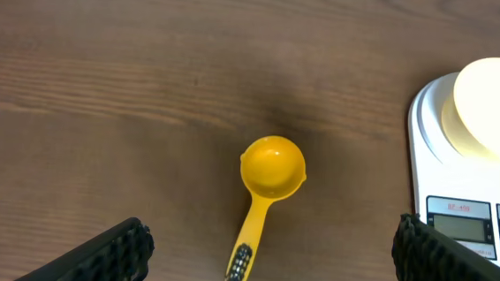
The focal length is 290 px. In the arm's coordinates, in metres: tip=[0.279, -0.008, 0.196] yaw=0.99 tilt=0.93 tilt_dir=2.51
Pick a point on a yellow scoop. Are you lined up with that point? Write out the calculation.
Yellow scoop: at (274, 177)
Going straight down, the gripper lands at: (260, 266)
Gap right in the picture ≈ 0.013 m
Gap up in the picture ≈ 0.088 m
Picture right, in the arm's axes = (cos(yaw), sin(yaw)) = (cos(0.99), sin(0.99)) = (0.549, 0.836)
Picture up, in the arm's axes = (-sin(yaw), cos(yaw)) = (-0.836, 0.549)
Move = gap right * picture right + gap up * picture up = 0.013 * (0.549, 0.836) + 0.088 * (-0.836, 0.549) = (-0.066, 0.059) m
Goal = tip + move = (0.279, -0.008) + (-0.066, 0.059) = (0.213, 0.051) m
Length of the move = sqrt((-0.066)^2 + 0.059^2) = 0.089 m
Lined up (within 0.02 m)? 0.089 >= 0.02, so no
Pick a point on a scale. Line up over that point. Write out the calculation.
Scale: at (486, 201)
Going straight down, the gripper lands at: (260, 266)
Gap right in the picture ≈ 0.231 m
Gap up in the picture ≈ 0.060 m
Picture right, in the arm's axes = (cos(yaw), sin(yaw)) = (cos(0.99), sin(0.99)) = (0.549, 0.836)
Picture up, in the arm's axes = (-sin(yaw), cos(yaw)) = (-0.836, 0.549)
Move = gap right * picture right + gap up * picture up = 0.231 * (0.549, 0.836) + 0.060 * (-0.836, 0.549) = (0.077, 0.226) m
Goal = tip + move = (0.279, -0.008) + (0.077, 0.226) = (0.356, 0.218) m
Length of the move = sqrt(0.077^2 + 0.226^2) = 0.239 m
Lined up before moving (within 0.02 m)? 0.239 >= 0.02, so no
